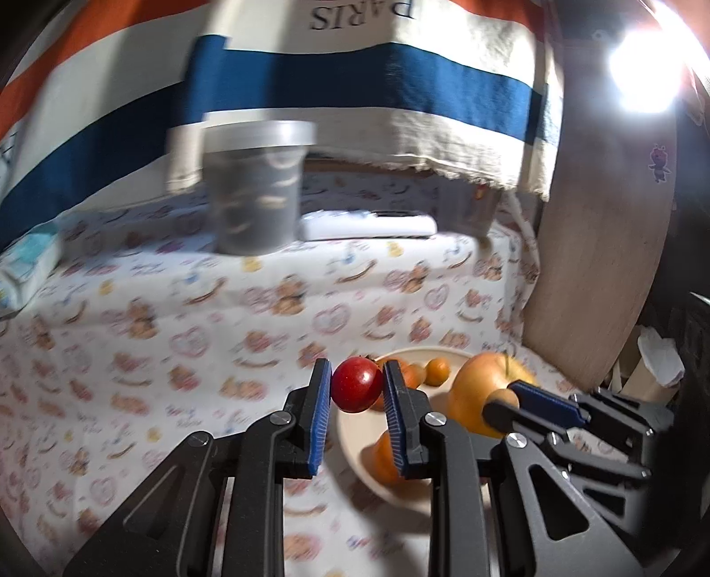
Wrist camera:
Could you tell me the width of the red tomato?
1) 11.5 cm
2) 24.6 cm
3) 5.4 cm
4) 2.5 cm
4
